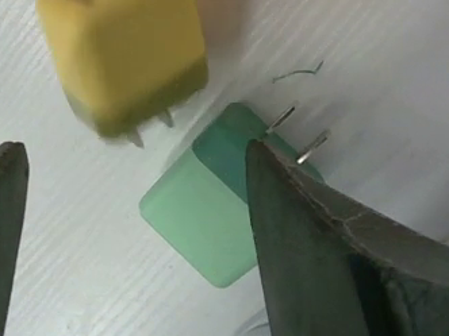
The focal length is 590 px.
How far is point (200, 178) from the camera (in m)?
0.18
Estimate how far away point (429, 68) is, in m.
0.17
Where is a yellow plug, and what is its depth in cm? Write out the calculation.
Position in the image: (116, 10)
Opposite edges: (57, 69), (199, 22)
Span in pixels = √((199 - 57)² + (69 - 22)²) = 150 px
Real span ≈ 4.1 cm
Depth = focal length × real span / span in pixels = 590 × 4.1 / 150 = 16.1 cm
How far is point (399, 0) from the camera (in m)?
0.17
